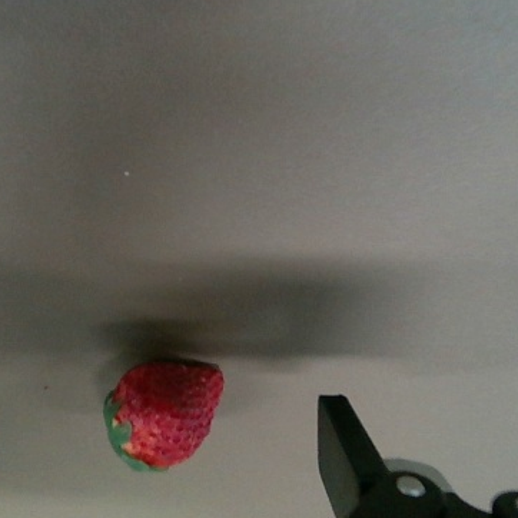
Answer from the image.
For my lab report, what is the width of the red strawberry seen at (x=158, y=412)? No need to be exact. 3 cm
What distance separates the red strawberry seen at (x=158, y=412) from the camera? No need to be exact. 17 cm
